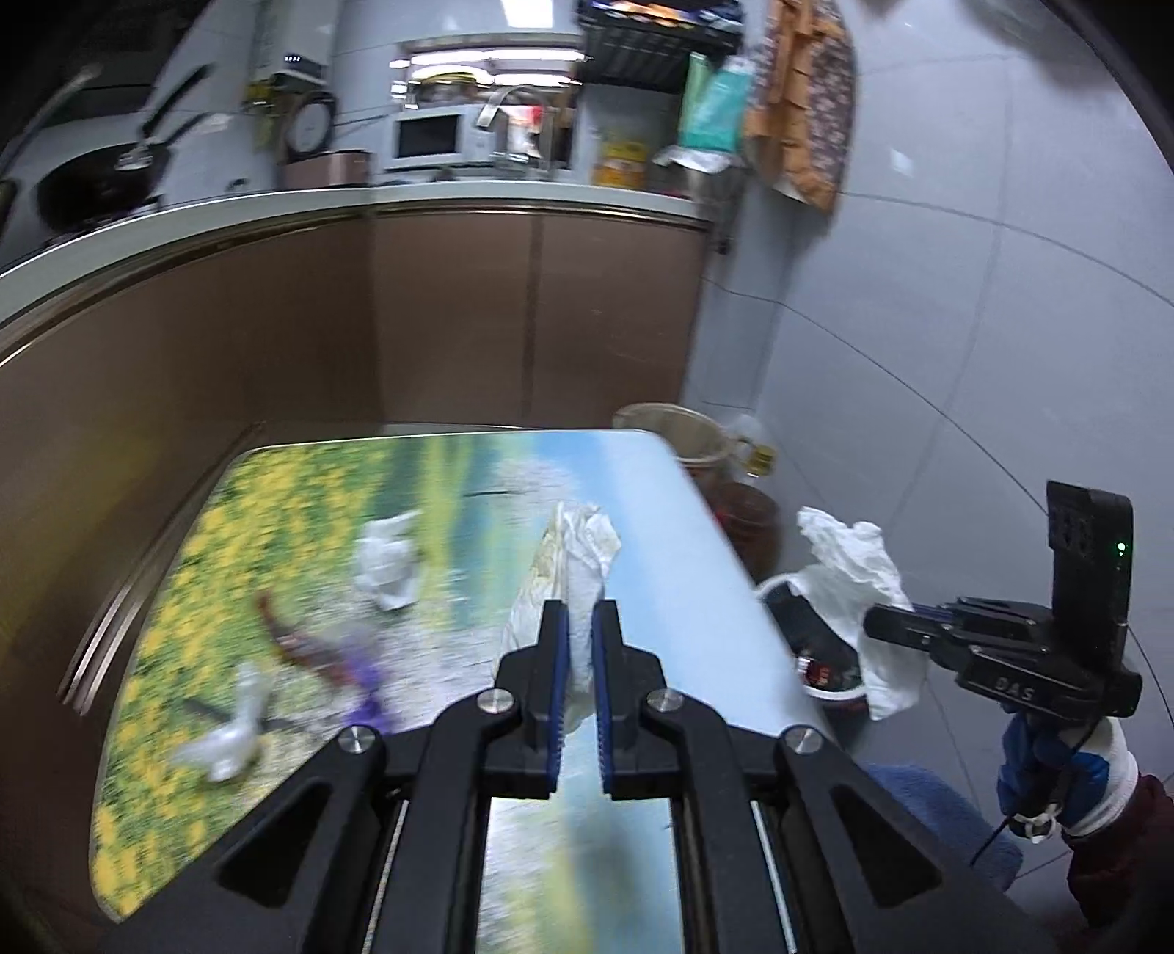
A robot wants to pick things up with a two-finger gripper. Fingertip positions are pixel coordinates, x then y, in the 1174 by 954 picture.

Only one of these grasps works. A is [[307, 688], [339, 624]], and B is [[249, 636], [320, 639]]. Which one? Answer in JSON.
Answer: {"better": "B", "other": "misses"}

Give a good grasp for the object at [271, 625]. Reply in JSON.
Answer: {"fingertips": [[264, 666], [300, 606]]}

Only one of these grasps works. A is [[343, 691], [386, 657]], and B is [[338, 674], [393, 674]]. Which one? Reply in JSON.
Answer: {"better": "A", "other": "slips"}

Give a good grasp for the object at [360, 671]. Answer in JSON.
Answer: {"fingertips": [[345, 690], [386, 659]]}

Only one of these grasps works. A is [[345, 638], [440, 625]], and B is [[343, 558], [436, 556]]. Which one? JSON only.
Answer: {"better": "B", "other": "misses"}

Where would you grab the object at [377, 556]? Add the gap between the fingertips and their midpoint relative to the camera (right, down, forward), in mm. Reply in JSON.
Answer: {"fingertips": [[349, 571], [424, 570]], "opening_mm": 69, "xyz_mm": [-167, 66, 358]}

